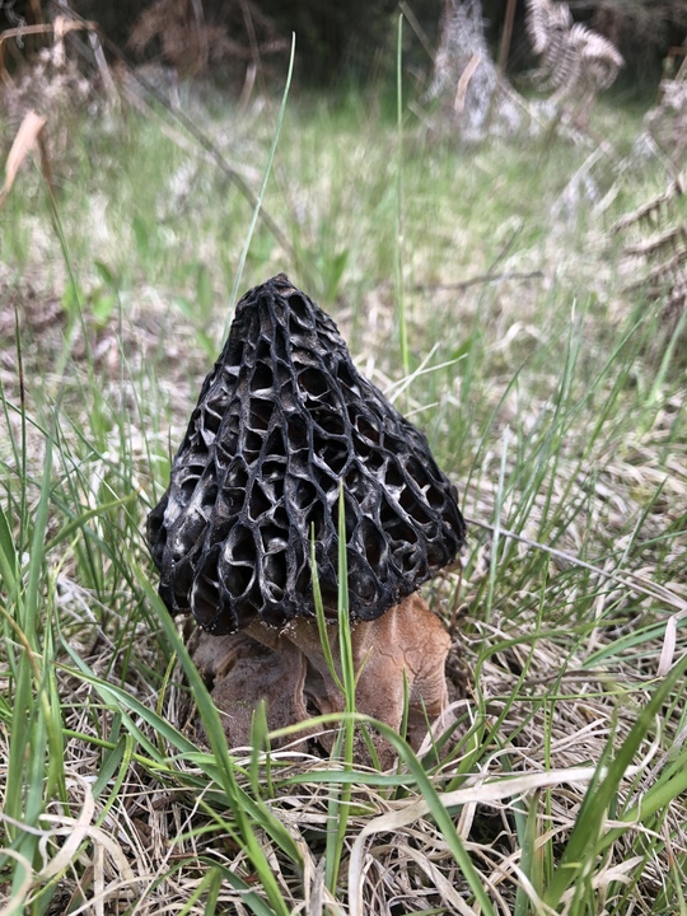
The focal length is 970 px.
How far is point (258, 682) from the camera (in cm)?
23.7
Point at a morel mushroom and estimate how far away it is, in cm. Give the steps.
Pixel: (274, 510)
Edges: (262, 285), (335, 709)
Apparent size = sqrt((335 - 262)**2 + (709 - 285)**2) = 430 px
Real size ~ 10.0 cm
Distance from the camera = focal length * real size / apparent size = 970 * 10.0 / 430 = 22.6 cm
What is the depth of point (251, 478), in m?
0.216
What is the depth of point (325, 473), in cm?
21.9
